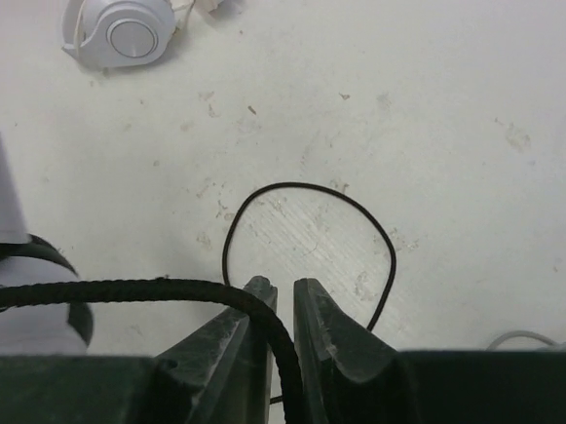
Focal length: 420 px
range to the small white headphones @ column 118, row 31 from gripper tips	376 millimeters
